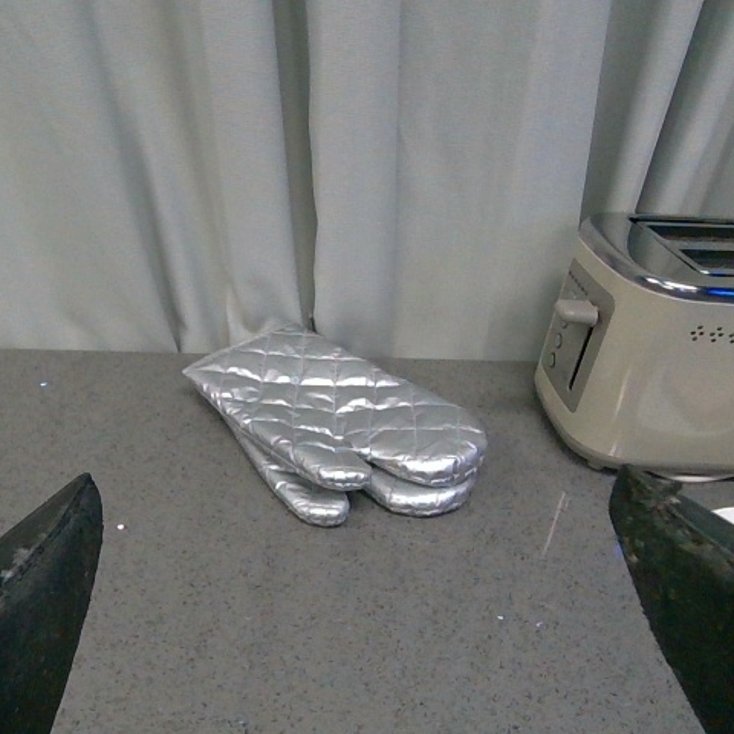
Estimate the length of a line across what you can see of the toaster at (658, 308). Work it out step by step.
Actual size: about 21.8 cm
Edges: (658, 217), (658, 471)
Apparent size = 471 - 217 = 254 px
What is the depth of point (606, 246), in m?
0.478
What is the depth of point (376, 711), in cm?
35.0
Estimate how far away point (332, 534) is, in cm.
46.7
